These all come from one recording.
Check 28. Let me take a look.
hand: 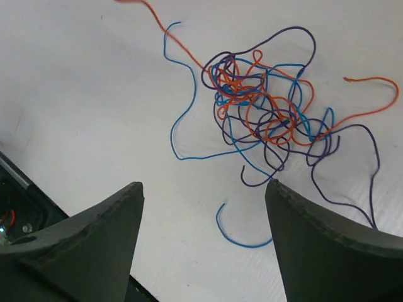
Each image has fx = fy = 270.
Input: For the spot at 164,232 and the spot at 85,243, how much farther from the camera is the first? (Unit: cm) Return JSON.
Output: {"estimate_cm": 24}
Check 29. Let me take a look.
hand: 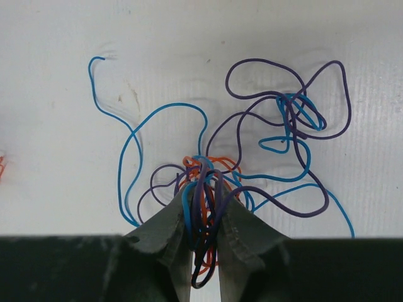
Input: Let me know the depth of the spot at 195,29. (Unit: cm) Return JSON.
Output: {"estimate_cm": 21}
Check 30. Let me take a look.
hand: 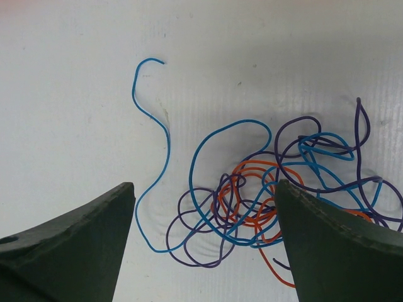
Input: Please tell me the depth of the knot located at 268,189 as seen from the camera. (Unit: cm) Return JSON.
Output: {"estimate_cm": 21}
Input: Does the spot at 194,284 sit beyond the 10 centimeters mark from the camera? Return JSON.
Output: {"estimate": true}
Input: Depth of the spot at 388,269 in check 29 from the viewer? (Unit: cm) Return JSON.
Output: {"estimate_cm": 3}
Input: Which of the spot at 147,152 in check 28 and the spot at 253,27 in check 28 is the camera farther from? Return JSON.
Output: {"estimate": "spot at 147,152 in check 28"}
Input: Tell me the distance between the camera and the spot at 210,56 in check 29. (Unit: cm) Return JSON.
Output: {"estimate_cm": 21}
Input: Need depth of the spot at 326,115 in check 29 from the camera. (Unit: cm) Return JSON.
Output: {"estimate_cm": 19}
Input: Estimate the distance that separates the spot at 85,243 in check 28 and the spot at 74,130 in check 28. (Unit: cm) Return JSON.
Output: {"estimate_cm": 36}
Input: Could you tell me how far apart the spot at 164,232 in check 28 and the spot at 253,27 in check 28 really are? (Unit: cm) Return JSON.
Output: {"estimate_cm": 25}
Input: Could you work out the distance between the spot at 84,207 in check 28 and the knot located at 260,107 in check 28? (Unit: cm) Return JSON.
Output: {"estimate_cm": 27}
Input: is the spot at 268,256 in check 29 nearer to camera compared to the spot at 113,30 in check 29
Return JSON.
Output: {"estimate": true}
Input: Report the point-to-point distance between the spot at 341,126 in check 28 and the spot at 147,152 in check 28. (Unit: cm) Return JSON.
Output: {"estimate_cm": 22}
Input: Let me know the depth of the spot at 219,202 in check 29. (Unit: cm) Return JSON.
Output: {"estimate_cm": 11}
